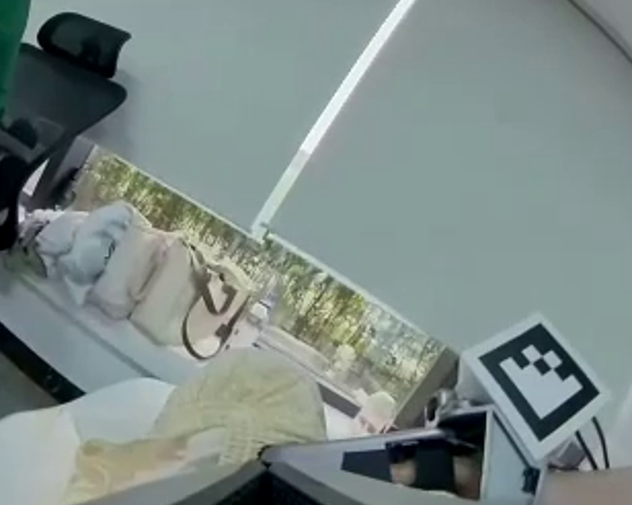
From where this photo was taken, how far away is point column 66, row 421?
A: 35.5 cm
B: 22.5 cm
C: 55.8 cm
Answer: A
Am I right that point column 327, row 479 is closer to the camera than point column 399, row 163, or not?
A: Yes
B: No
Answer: A
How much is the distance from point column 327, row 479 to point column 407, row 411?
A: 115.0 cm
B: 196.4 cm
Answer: A
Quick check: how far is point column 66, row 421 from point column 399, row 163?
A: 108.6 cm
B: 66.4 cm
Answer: A
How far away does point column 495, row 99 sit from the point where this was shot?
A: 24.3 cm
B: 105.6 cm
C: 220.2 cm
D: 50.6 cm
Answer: B
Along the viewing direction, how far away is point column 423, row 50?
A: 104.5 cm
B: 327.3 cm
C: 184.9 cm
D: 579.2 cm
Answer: A
